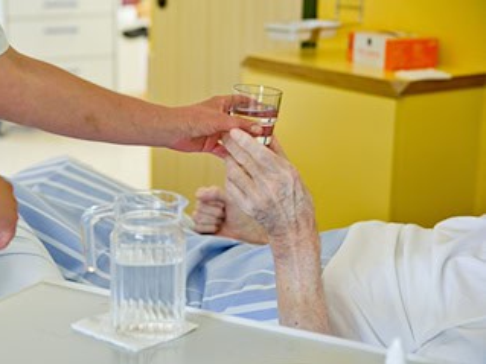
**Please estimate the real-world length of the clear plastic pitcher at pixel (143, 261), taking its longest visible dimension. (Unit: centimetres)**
20.8 centimetres.

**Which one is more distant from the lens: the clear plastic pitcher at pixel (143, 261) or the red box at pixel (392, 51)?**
The red box.

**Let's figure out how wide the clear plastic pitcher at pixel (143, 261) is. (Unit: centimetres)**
13.9 centimetres.

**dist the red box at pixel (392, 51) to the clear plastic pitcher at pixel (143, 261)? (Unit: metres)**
1.746 metres.

